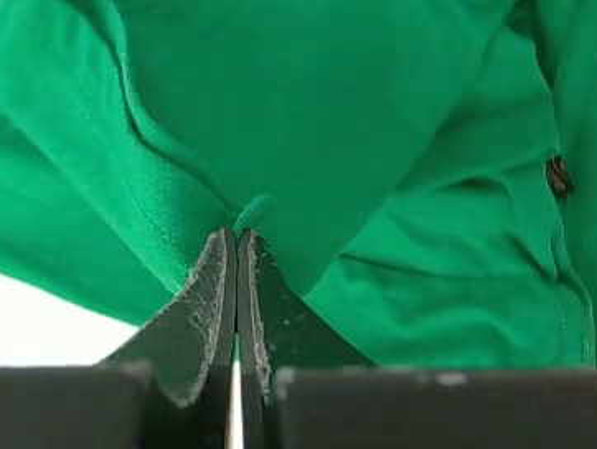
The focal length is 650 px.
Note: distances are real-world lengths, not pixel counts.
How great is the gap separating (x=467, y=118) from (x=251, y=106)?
7.5cm

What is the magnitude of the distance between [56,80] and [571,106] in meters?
0.187

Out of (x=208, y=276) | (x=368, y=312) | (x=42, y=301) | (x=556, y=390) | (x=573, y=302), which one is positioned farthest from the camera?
(x=42, y=301)

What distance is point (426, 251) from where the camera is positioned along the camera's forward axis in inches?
9.07

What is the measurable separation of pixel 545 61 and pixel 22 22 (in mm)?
196

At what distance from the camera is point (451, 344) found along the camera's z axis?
0.228 meters

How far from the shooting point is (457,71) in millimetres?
215

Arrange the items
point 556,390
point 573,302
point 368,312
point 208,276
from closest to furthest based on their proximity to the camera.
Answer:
point 556,390, point 208,276, point 573,302, point 368,312

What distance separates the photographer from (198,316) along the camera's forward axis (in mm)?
96

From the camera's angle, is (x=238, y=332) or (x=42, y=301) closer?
(x=238, y=332)

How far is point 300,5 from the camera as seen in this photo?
0.758 ft

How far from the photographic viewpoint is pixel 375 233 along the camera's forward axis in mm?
235

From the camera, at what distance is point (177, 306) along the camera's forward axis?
10.1 centimetres

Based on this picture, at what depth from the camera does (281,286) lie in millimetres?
111

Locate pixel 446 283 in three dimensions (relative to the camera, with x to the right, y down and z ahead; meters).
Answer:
(0.051, 0.020, 0.230)

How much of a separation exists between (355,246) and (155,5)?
0.405ft

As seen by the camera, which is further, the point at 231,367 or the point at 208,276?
the point at 208,276

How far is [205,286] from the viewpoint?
11.0cm

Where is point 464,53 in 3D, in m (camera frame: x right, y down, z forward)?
(0.055, -0.057, 0.214)

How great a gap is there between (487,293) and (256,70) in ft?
0.368

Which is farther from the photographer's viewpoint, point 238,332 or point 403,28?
point 403,28

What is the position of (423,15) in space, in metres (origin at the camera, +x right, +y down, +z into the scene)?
(0.042, -0.071, 0.217)
